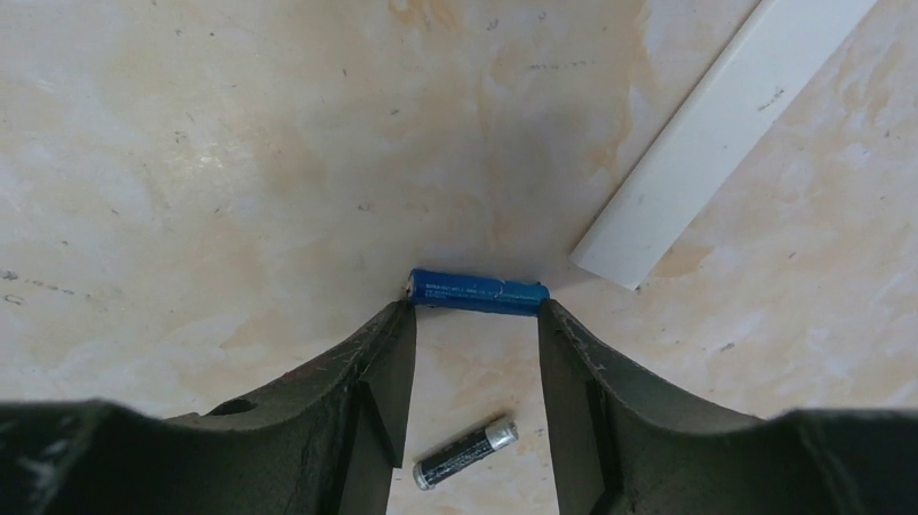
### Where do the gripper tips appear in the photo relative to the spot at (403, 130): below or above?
The gripper tips appear below the spot at (403, 130) in the photo.

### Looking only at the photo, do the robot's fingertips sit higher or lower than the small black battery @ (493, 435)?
In the photo, the robot's fingertips appear higher than the small black battery @ (493, 435).

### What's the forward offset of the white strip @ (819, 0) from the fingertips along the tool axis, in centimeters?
Around 5.0 centimeters to go.

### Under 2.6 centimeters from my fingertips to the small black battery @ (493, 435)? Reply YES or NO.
NO

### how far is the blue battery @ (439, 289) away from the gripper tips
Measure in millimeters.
The gap is 13 millimeters.

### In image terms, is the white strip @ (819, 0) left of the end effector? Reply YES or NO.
NO

